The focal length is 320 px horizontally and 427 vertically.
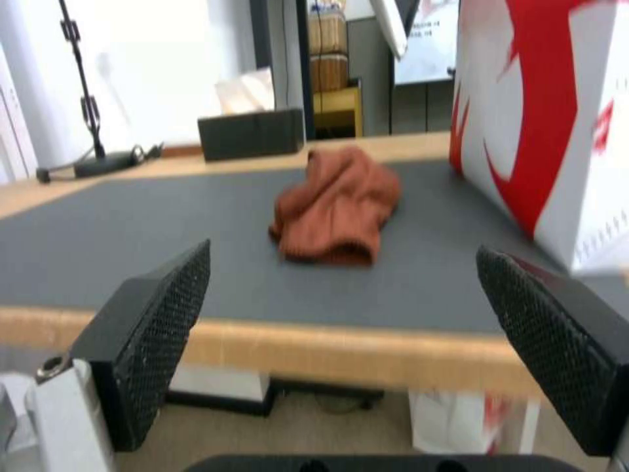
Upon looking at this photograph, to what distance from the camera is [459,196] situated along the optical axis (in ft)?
1.235

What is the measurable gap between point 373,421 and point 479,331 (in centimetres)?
100.0

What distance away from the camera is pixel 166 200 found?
510 mm

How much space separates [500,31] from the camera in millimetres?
288

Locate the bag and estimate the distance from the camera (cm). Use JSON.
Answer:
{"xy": [544, 111], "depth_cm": 23.7}

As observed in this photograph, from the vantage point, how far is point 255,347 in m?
0.209

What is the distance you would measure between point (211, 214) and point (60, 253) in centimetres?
17.4

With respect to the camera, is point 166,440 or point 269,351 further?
point 166,440

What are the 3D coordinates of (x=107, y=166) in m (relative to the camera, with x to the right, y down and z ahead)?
(-0.514, -0.140, 0.780)

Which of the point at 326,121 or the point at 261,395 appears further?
the point at 326,121

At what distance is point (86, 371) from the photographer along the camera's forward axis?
0.065 m

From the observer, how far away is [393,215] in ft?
1.150

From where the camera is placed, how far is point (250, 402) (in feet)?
3.862

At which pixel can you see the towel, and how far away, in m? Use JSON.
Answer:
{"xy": [334, 204], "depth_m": 0.298}

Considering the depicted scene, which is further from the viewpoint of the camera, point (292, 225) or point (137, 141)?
point (137, 141)

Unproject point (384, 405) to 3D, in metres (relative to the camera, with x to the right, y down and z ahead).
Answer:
(0.242, 0.437, 1.138)

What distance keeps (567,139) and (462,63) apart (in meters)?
0.199

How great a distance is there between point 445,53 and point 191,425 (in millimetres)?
2144

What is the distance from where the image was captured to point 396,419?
108.4 centimetres
